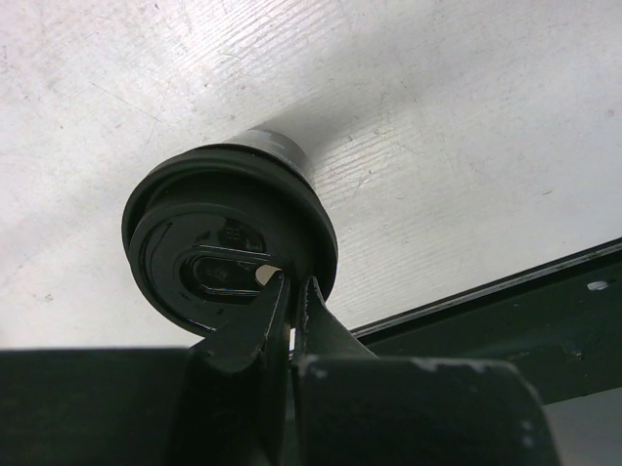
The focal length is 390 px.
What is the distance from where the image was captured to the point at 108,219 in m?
0.290

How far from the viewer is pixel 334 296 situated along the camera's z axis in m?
0.312

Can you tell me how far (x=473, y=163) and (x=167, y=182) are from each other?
200mm

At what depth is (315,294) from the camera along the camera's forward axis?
0.385ft

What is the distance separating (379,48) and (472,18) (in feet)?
0.175

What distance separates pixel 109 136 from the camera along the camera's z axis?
26.0 centimetres

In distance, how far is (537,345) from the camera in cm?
32.4

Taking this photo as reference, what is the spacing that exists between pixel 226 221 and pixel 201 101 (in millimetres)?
145

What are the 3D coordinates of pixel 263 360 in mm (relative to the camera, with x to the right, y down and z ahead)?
(-9, 23, 69)

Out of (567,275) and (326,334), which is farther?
(567,275)

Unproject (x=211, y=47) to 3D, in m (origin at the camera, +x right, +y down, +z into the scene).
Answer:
(-0.060, -0.112, 0.232)

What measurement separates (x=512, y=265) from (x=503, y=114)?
0.377ft

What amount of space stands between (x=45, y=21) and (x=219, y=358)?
0.860ft

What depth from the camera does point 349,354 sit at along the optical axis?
75 mm

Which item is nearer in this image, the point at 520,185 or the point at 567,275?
the point at 520,185

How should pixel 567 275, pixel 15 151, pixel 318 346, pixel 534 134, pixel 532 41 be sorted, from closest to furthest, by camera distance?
pixel 318 346 → pixel 532 41 → pixel 534 134 → pixel 15 151 → pixel 567 275

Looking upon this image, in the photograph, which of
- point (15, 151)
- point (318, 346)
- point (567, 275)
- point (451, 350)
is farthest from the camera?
point (451, 350)

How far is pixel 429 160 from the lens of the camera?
10.09 inches

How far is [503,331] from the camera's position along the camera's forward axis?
32.0 centimetres

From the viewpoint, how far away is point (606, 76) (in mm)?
227

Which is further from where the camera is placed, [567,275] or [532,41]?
[567,275]

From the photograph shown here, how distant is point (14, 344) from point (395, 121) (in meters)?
0.396

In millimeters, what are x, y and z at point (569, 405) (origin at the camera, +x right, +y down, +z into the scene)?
(244, 163, 359)
